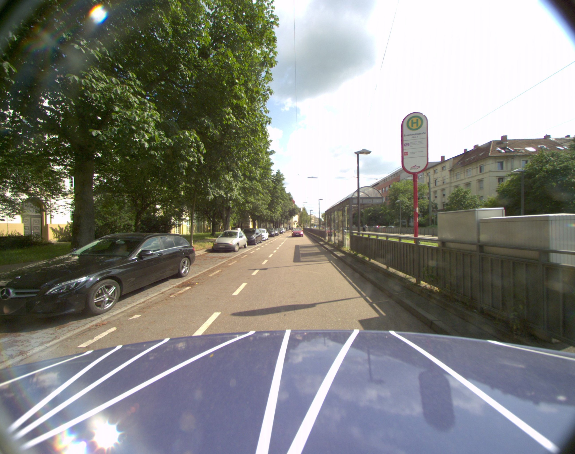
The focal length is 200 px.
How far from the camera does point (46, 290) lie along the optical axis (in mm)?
3265

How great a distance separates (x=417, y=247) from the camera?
13.5 ft

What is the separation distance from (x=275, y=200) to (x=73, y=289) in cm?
3398

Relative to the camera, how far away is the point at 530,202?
21.0 metres

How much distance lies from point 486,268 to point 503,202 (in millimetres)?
31541

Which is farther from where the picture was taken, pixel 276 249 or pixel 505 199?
pixel 505 199

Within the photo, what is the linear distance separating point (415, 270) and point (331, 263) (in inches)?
191

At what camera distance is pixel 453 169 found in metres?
50.9

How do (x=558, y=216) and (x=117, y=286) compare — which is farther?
(x=558, y=216)

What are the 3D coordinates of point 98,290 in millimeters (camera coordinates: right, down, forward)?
(-3602, 1149, 3818)

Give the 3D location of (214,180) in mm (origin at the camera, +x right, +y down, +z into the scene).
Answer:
(-4042, -2661, 10982)

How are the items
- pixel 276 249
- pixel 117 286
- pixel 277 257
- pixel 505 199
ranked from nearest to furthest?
pixel 117 286 → pixel 277 257 → pixel 276 249 → pixel 505 199

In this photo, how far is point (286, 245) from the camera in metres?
18.4

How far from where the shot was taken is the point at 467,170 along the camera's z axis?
155 feet

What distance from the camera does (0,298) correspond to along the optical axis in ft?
10.8

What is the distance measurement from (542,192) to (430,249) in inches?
1127

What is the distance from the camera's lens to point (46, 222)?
70.5ft

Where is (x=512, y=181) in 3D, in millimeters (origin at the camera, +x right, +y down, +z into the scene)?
(24996, -5312, 22555)

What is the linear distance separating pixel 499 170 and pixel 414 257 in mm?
55785

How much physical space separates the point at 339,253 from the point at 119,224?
1041 inches

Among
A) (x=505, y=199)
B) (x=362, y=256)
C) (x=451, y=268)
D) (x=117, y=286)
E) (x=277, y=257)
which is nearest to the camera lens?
(x=451, y=268)

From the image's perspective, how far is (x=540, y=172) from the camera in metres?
23.3

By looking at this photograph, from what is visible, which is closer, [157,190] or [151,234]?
[157,190]
